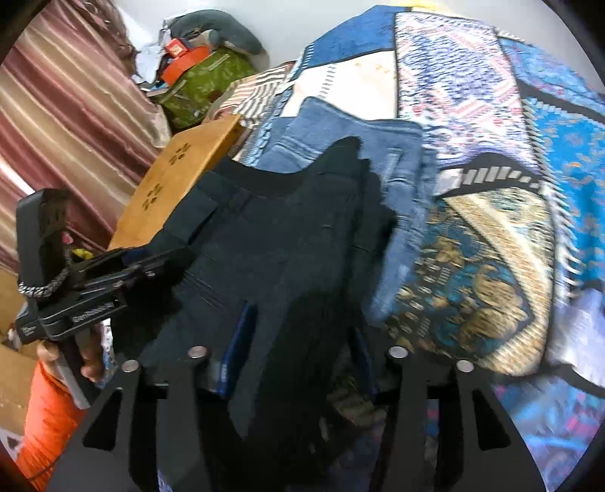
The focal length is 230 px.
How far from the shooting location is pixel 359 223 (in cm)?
15.0

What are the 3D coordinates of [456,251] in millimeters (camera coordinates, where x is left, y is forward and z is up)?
(-98, 119, 0)

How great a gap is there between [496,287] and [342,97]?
0.27 m

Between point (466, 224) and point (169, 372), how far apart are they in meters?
0.17

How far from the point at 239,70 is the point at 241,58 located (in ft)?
0.31

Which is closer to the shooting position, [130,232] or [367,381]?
[367,381]

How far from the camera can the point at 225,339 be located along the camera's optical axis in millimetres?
79

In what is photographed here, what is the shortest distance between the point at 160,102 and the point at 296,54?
0.86m

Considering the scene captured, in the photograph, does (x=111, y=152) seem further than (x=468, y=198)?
Yes

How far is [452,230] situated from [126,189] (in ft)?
5.01

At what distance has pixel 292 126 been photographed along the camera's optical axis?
0.775ft

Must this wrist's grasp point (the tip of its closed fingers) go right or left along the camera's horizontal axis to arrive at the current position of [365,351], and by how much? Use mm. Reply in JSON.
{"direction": "right", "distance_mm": 24}

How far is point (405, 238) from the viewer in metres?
0.15

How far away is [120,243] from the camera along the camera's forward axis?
0.47 metres

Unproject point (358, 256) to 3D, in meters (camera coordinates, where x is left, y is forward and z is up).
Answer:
(-0.038, 0.141, -0.003)

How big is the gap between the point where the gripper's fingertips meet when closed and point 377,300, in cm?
5.1

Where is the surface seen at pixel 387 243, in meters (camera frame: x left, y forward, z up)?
(-0.062, 0.149, 0.006)

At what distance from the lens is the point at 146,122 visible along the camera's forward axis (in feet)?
3.52

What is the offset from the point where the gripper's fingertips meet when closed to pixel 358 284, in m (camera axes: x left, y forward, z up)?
(-0.036, 0.006, 0.017)

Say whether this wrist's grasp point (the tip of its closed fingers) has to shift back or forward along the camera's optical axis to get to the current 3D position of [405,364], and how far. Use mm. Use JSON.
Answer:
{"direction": "back", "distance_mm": 65}

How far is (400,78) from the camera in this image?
0.688 feet

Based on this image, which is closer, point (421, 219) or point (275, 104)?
point (421, 219)

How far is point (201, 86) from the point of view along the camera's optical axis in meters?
0.92

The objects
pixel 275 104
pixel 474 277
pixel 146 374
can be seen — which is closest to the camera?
pixel 146 374

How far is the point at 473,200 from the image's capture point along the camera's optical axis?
12.2cm

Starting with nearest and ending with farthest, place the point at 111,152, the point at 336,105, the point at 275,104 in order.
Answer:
the point at 336,105, the point at 275,104, the point at 111,152

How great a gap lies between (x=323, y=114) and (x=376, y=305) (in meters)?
0.21
